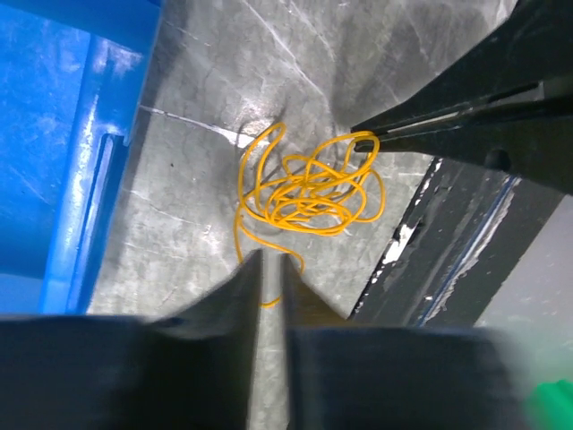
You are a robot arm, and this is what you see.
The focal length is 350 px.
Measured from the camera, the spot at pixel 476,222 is 24 cm away.
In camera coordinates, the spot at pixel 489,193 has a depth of 23 cm.
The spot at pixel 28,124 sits 14 cm from the camera.
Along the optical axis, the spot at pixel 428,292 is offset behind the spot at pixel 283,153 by 8 cm.
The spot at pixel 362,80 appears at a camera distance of 18 cm.
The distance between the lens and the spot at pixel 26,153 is 15 cm.
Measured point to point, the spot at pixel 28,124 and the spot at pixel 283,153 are 11 cm apart.
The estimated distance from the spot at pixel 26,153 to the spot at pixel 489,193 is 26 cm.
